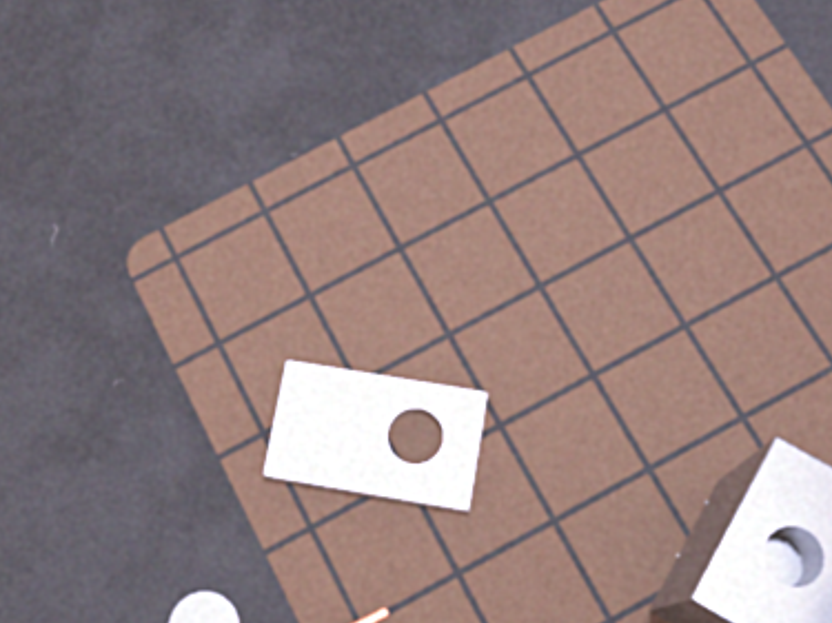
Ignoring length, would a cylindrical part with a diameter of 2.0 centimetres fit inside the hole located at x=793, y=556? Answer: Nope.
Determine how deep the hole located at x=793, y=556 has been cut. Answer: About 2.1 centimetres.
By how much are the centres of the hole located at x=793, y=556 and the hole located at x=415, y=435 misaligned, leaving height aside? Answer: About 10.0 centimetres.
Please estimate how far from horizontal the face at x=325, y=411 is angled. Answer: About 0 deg.
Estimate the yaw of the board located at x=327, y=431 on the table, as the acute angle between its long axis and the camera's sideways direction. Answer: About 10 deg.
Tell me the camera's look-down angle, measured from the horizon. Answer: About 75 deg.
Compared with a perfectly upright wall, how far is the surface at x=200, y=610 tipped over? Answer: About 90 deg.
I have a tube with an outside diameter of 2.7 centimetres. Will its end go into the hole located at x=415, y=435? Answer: Nope.
